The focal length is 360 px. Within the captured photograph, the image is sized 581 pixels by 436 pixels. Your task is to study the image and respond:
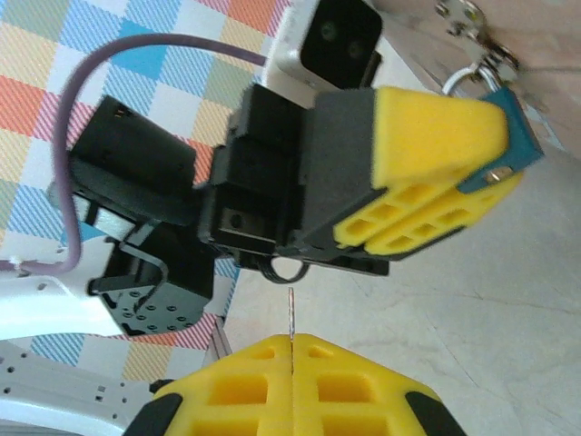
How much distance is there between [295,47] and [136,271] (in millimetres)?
172

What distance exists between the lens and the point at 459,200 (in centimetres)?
11.8

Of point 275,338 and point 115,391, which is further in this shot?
point 115,391

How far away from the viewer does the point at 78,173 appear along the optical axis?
0.590 feet

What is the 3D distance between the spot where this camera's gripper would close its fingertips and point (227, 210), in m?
0.069

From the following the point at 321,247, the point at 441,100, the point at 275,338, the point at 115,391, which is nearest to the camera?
the point at 275,338

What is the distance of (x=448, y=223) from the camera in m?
0.132

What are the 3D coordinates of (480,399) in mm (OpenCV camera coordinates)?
(111, 103, 202)

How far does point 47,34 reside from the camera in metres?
0.625

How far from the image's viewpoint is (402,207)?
11.9cm

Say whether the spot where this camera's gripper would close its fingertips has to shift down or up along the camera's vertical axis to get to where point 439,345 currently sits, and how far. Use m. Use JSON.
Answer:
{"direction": "down", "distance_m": 0.049}

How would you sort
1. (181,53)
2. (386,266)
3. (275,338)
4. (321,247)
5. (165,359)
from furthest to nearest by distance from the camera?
(165,359), (181,53), (386,266), (321,247), (275,338)

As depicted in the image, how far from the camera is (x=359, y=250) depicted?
148 mm

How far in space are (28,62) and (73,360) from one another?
0.558 m

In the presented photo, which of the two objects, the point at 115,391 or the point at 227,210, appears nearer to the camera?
the point at 227,210

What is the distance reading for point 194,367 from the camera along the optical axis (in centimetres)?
79.0

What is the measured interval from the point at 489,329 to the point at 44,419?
42.2 cm

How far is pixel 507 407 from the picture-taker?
0.187 m

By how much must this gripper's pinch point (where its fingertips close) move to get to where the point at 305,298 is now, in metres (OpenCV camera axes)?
(0.022, 0.060, 0.335)

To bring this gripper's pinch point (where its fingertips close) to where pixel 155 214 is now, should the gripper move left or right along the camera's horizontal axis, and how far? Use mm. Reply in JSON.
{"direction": "left", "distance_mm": 74}

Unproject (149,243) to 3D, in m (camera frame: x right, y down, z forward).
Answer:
(-0.086, 0.016, 0.224)

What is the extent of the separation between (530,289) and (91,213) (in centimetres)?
24.9

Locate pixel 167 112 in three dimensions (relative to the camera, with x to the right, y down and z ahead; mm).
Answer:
(-236, -213, 706)

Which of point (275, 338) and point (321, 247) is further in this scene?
point (321, 247)

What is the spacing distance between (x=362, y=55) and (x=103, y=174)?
0.143 meters

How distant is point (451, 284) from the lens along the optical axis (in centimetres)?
24.1

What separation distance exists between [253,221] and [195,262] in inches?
4.20
